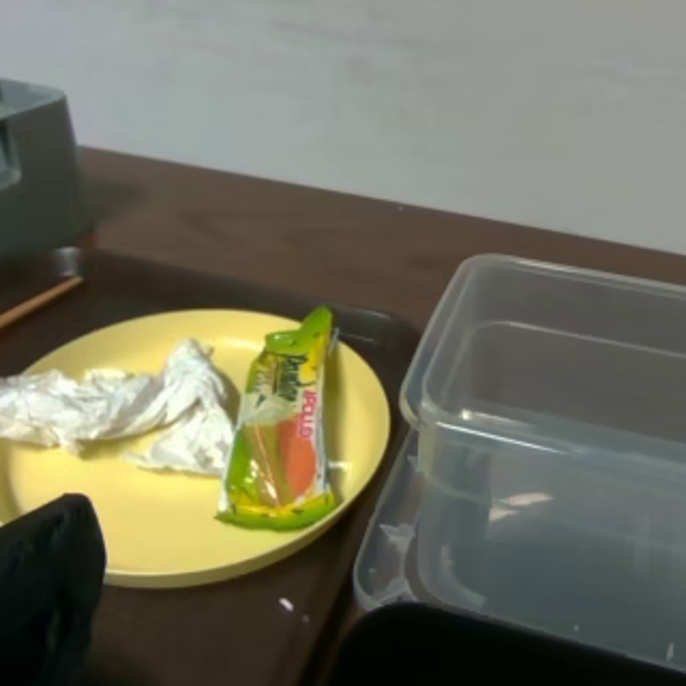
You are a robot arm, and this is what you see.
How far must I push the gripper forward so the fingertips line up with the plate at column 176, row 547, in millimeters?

145

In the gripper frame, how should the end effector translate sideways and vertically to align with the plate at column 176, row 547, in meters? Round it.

0.11 to the left, 0.14 down

